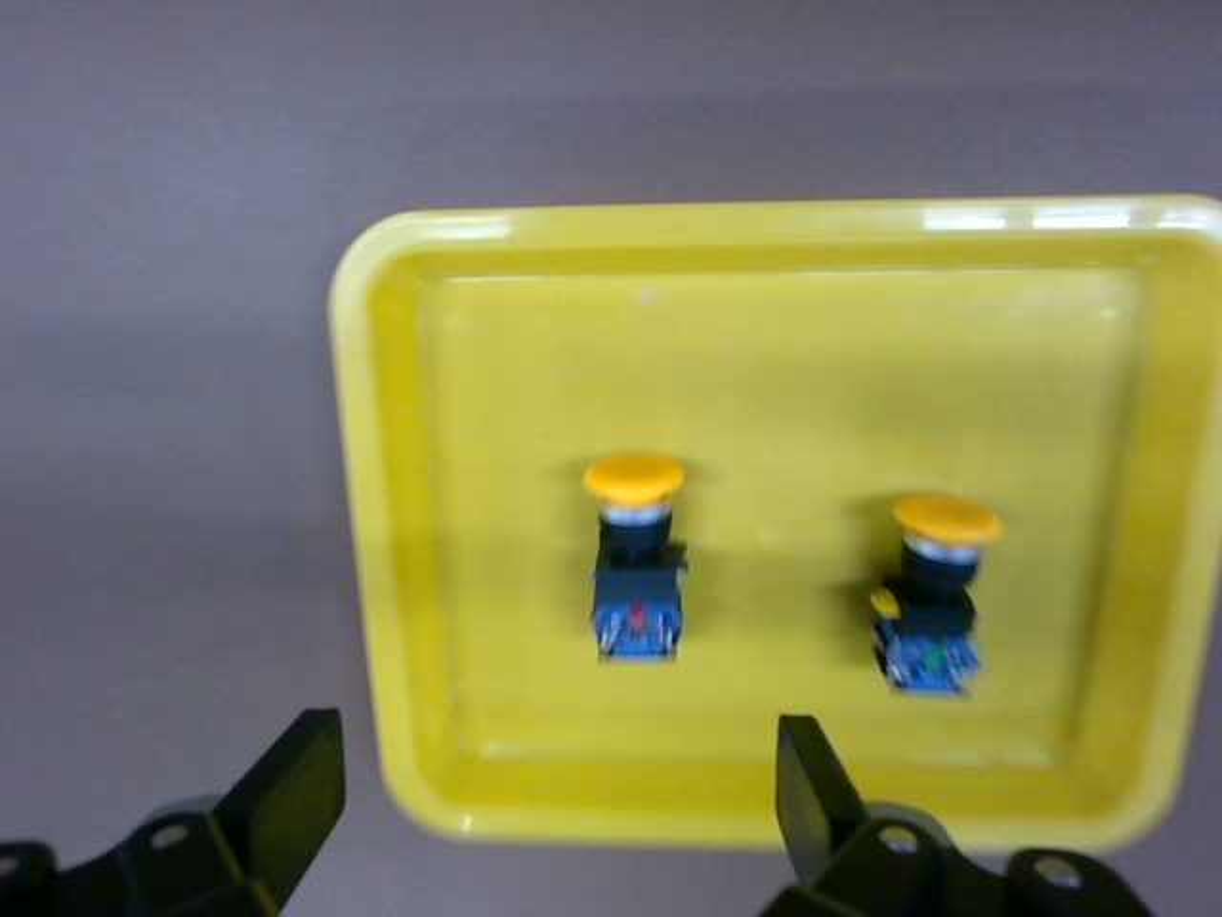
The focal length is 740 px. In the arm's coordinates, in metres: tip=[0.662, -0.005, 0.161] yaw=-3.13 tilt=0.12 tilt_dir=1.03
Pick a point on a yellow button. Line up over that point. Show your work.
Yellow button: at (642, 478)
Where the gripper would land: (605, 543)
Error right in the image ≈ 0.014 m
Error up in the image ≈ 0.025 m
Image right, in the arm's axes = (cos(yaw), sin(yaw)) = (cos(-3.13), sin(-3.13)) = (-1.000, -0.012)
Image up, in the arm's axes = (-sin(yaw), cos(yaw)) = (0.012, -1.000)
Move = error right × image right + error up × image up = 0.014 × (-1.000, -0.012) + 0.025 × (0.012, -1.000) = (-0.014, -0.025) m
Goal = tip + move = (0.662, -0.005) + (-0.014, -0.025) = (0.648, -0.030) m
Length of the move = √((-0.014)² + (-0.025)²) = 0.029 m
Already lined up (within 0.02 m)? 0.029 ≥ 0.02, so no
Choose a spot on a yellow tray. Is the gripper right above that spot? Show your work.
Yellow tray: at (829, 358)
Where the gripper would land: (605, 543)
Error right in the image ≈ 0.089 m
Error up in the image ≈ 0.069 m
Image right, in the arm's axes = (cos(yaw), sin(yaw)) = (cos(-3.13), sin(-3.13)) = (-1.000, -0.012)
Image up, in the arm's axes = (-sin(yaw), cos(yaw)) = (0.012, -1.000)
Move = error right × image right + error up × image up = 0.089 × (-1.000, -0.012) + 0.069 × (0.012, -1.000) = (-0.088, -0.070) m
Goal = tip + move = (0.662, -0.005) + (-0.088, -0.070) = (0.574, -0.075) m
Length of the move = √((-0.088)² + (-0.070)²) = 0.112 m
Lined up (within 0.02 m)? 0.112 ≥ 0.02, so no
